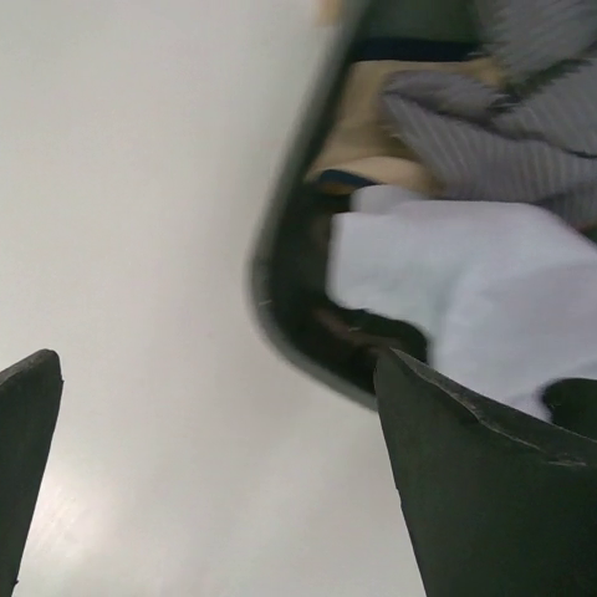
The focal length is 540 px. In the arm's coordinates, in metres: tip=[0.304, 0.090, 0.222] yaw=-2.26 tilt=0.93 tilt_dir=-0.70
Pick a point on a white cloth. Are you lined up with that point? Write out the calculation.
White cloth: at (478, 270)
Spot straight below the gripper: (217, 335)
Error right in the image ≈ 0.133 m
Error up in the image ≈ 0.036 m
Image right, in the arm's axes = (cos(yaw), sin(yaw)) = (cos(-2.26), sin(-2.26)) = (-0.636, -0.772)
Image up, in the arm's axes = (-sin(yaw), cos(yaw)) = (0.772, -0.636)
Move = error right * image right + error up * image up = 0.133 * (-0.636, -0.772) + 0.036 * (0.772, -0.636) = (-0.057, -0.126) m
Target = tip + move = (0.304, 0.090) + (-0.057, -0.126) = (0.247, -0.036) m
Length of the move = sqrt((-0.057)^2 + (-0.126)^2) = 0.138 m
Lined up (within 0.02 m)? 0.138 >= 0.02, so no
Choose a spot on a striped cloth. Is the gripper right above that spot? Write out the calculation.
Striped cloth: at (536, 142)
Spot straight below the gripper: (217, 335)
Error right in the image ≈ 0.185 m
Error up in the image ≈ 0.112 m
Image right, in the arm's axes = (cos(yaw), sin(yaw)) = (cos(-2.26), sin(-2.26)) = (-0.636, -0.772)
Image up, in the arm's axes = (-sin(yaw), cos(yaw)) = (0.772, -0.636)
Move = error right * image right + error up * image up = 0.185 * (-0.636, -0.772) + 0.112 * (0.772, -0.636) = (-0.031, -0.214) m
Target = tip + move = (0.304, 0.090) + (-0.031, -0.214) = (0.273, -0.124) m
Length of the move = sqrt((-0.031)^2 + (-0.214)^2) = 0.216 m
Lined up (within 0.02 m)? 0.216 >= 0.02, so no
